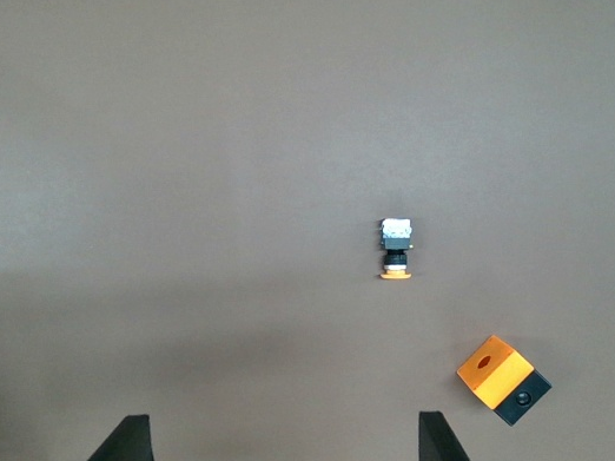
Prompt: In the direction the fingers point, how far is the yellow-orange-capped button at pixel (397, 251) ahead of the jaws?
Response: 16.5 in.

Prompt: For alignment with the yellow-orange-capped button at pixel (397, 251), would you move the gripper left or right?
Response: Right.

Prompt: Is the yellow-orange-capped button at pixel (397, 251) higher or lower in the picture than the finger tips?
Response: Higher.

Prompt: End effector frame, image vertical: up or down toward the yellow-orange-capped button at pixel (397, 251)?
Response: Up.

